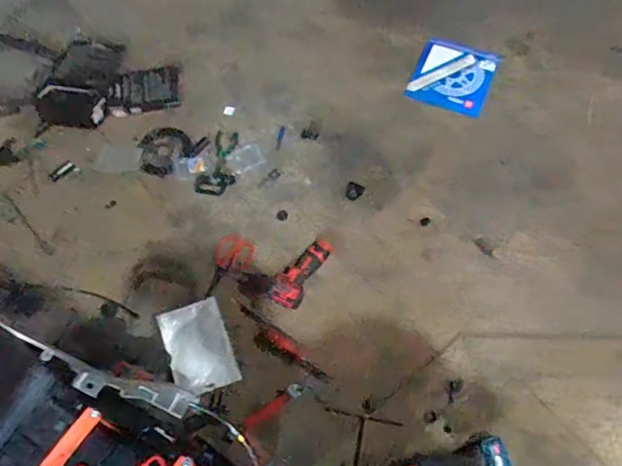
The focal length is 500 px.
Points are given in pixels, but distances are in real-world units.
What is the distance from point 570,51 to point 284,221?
0.867m

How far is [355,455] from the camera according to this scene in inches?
44.00

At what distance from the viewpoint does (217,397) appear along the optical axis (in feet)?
3.755

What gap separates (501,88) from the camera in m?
1.471

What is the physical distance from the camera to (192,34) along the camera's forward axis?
5.065 ft

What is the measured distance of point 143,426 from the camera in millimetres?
902

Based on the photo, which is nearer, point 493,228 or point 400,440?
point 400,440

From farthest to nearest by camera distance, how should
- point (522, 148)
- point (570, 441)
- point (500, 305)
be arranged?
point (522, 148) > point (500, 305) > point (570, 441)

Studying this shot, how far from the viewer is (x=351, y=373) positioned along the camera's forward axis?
1207 millimetres

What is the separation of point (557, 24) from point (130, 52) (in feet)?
3.838

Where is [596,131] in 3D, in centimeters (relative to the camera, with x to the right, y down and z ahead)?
(82.4, -29.5, 144.4)

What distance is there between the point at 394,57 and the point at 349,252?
2.114 feet

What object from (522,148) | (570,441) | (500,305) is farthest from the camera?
(522,148)

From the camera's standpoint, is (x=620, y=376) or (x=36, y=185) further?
(x=36, y=185)

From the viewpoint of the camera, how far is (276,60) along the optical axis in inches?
63.76

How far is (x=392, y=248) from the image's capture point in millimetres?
1353

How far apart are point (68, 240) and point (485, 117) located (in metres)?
1.283

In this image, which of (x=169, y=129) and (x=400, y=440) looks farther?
(x=169, y=129)

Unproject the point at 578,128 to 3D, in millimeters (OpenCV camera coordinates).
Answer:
(764, -298, 1428)

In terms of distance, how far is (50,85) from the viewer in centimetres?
147.2

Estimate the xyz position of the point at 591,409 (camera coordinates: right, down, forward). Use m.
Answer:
(0.651, 0.410, 1.160)

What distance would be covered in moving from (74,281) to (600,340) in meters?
1.368

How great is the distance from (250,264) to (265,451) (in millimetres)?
466
